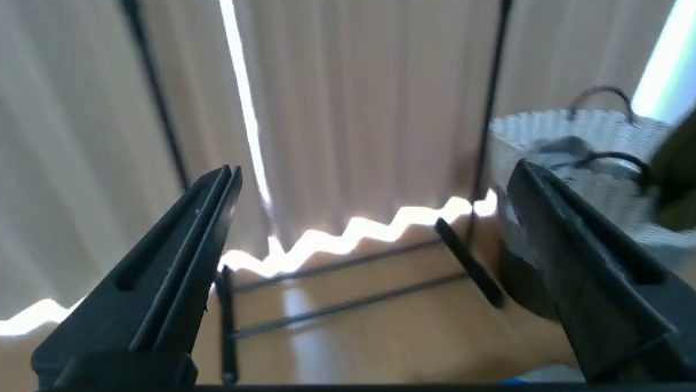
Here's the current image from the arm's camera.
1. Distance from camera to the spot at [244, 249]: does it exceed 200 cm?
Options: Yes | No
No
